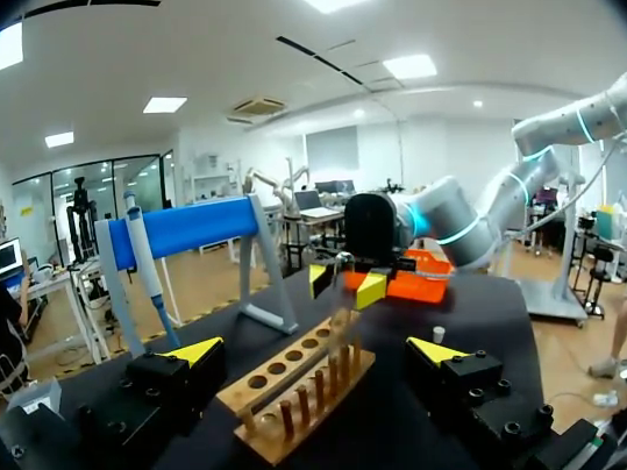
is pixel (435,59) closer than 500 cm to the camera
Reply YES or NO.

YES.

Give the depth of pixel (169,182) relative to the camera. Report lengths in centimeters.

Around 500.6 cm.

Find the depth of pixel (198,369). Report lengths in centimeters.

Maybe 7.3 cm.

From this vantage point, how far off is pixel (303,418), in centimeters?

The depth is 23.2 cm.

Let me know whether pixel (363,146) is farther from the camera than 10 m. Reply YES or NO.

NO.

